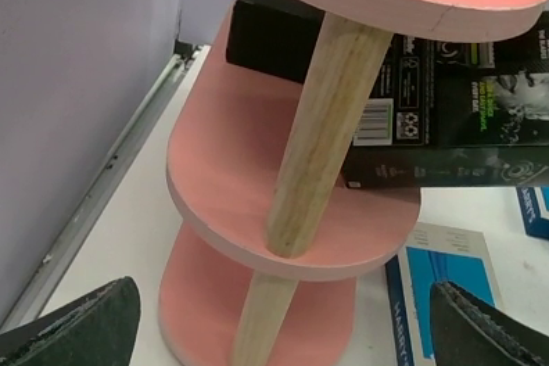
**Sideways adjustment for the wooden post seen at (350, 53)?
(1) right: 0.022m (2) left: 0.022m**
1

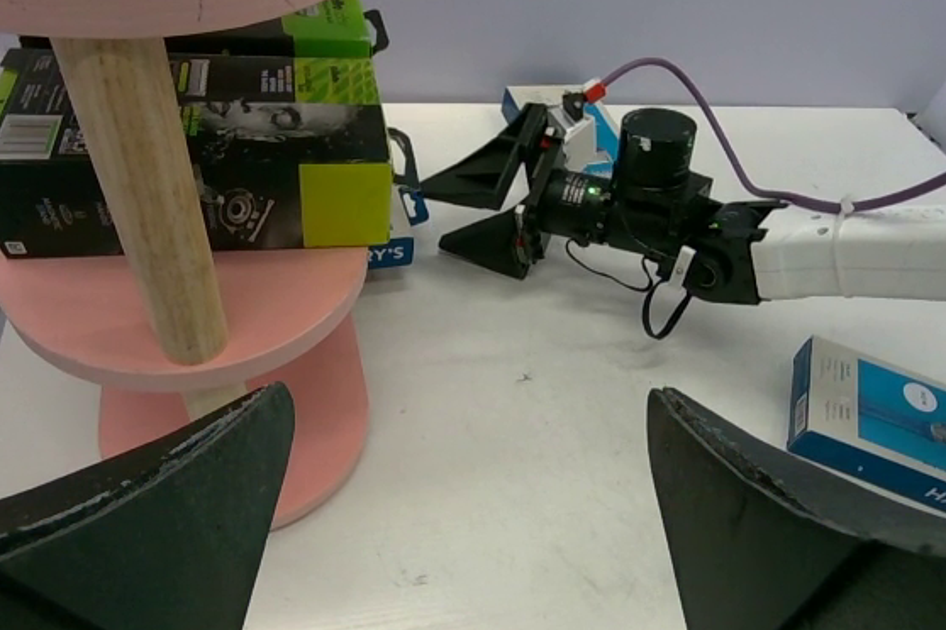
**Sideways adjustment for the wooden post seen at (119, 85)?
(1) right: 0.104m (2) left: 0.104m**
2

